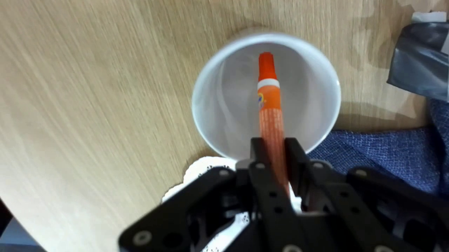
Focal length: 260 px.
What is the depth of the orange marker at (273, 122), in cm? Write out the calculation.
True span: about 1.5 cm
Edges: (259, 124), (282, 122)
Span in pixels = sqrt((282 - 259)^2 + (124 - 122)^2) = 23 px
Distance from the camera = focal length * true span / span in pixels = 260 * 1.5 / 23 = 17.0 cm
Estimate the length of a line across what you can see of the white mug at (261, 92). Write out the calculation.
True span: about 9.0 cm
Edges: (192, 100), (339, 85)
Span in pixels = sqrt((339 - 192)^2 + (100 - 85)^2) = 148 px
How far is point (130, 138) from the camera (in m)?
0.288
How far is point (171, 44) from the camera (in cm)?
23.5
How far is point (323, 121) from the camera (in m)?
0.179
